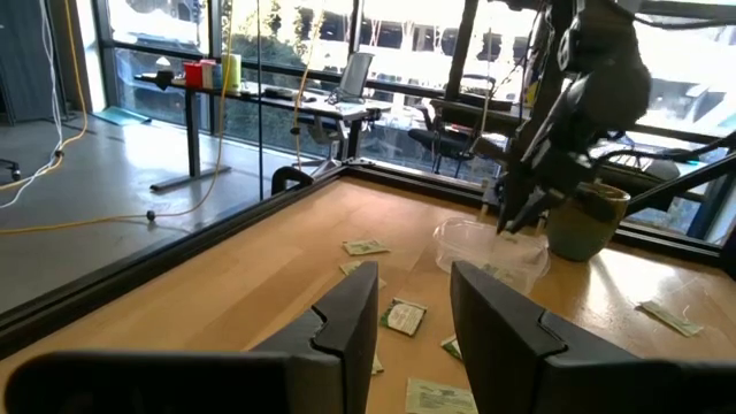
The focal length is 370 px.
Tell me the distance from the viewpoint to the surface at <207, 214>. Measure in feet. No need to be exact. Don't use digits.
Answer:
Eight feet
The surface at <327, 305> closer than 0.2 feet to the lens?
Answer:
No
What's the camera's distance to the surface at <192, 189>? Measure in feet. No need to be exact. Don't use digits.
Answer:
Nine feet
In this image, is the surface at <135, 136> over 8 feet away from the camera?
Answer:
Yes
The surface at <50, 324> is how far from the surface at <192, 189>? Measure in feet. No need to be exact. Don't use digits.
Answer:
Eight feet
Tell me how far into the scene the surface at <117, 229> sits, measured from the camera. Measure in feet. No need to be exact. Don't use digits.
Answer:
Seven feet
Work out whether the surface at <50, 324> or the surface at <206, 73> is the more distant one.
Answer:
The surface at <206, 73>
